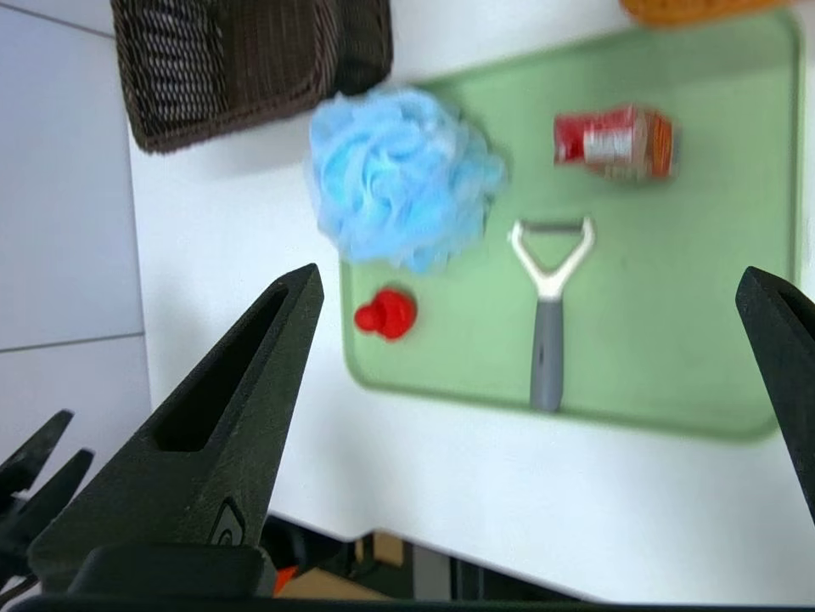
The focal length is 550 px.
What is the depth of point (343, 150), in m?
0.380
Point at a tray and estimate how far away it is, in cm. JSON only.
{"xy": [662, 372], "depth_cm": 37.2}
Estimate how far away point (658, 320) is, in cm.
37.1
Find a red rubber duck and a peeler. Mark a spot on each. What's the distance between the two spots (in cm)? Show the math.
Red rubber duck: pixel (386, 315), depth: about 47.4 cm
Peeler: pixel (545, 396), depth: about 40.0 cm
Offset in the image plane: about 14.0 cm
Depth offset = 47.4 - 40.0 = 7.4 cm
Distance = sqrt(offset in the image plane^2 + depth offset^2) = sqrt(14.0^2 + 7.4^2) = 15.8 cm
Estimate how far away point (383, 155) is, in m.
0.366
